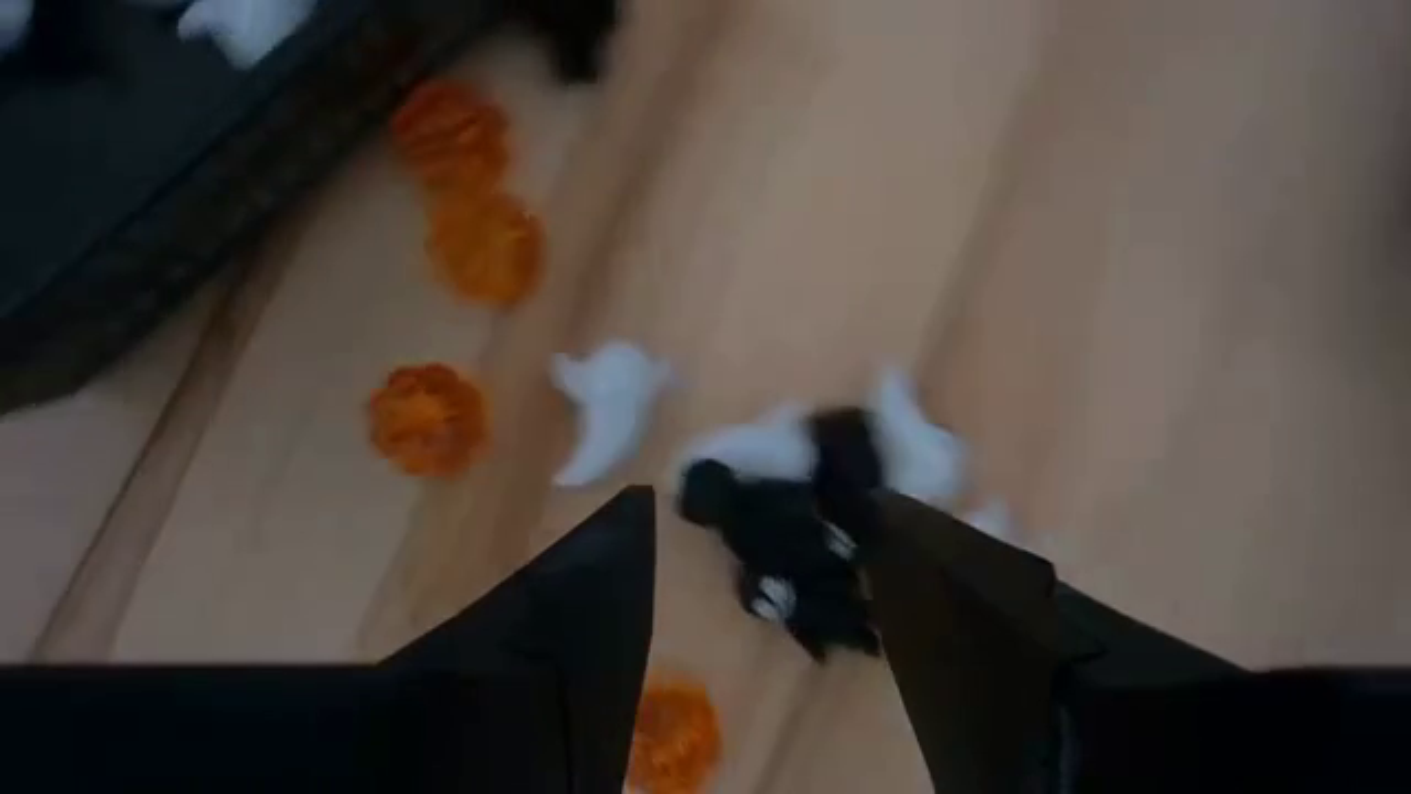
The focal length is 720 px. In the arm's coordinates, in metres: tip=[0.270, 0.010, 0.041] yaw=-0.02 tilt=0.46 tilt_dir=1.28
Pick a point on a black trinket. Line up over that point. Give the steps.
Black trinket: pixel (788, 550)
Going straight down, the gripper lands at: (736, 513)
Error right in the picture ≈ 0.011 m
Error up in the picture ≈ -0.008 m
Picture right, in the arm's axes = (cos(yaw), sin(yaw)) = (cos(-0.02), sin(-0.02)) = (1.000, -0.020)
Picture up, in the arm's axes = (-sin(yaw), cos(yaw)) = (0.020, 1.000)
Move = error right × picture right + error up × picture up = 0.011 × (1.000, -0.020) + (-0.008) × (0.020, 1.000) = (0.011, -0.008) m
New position = tip + move = (0.270, 0.010) + (0.011, -0.008) = (0.281, 0.002) m
Distance to move = √(0.011² + (-0.008)²) = 0.014 m
Lined up to begin with (within 0.02 m)? 0.014 < 0.02, so yes
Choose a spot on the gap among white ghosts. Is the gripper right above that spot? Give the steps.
Gap among white ghosts: pixel (664, 451)
Going straight down, the gripper lands at: (736, 513)
Error right in the picture ≈ -0.014 m
Error up in the picture ≈ 0.013 m
Picture right, in the arm's axes = (cos(yaw), sin(yaw)) = (cos(-0.02), sin(-0.02)) = (1.000, -0.020)
Picture up, in the arm's axes = (-sin(yaw), cos(yaw)) = (0.020, 1.000)
Move = error right × picture right + error up × picture up = -0.014 × (1.000, -0.020) + 0.013 × (0.020, 1.000) = (-0.014, 0.013) m
New position = tip + move = (0.270, 0.010) + (-0.014, 0.013) = (0.256, 0.023) m
Distance to move = √((-0.014)² + 0.013²) = 0.019 m
Lined up (within 0.02 m)? 0.019 < 0.02, so yes
